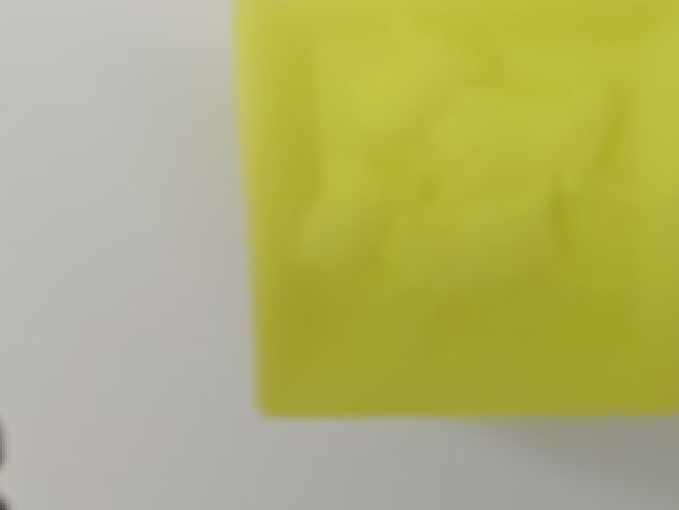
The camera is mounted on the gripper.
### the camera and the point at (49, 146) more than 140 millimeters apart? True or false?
True.

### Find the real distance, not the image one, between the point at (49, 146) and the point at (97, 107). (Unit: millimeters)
11 millimeters.

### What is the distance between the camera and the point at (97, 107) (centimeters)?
20.1 centimeters.

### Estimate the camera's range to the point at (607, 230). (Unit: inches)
5.6 inches.

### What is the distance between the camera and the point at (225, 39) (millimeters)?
194 millimeters.

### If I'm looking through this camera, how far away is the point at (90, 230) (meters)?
0.209 meters.

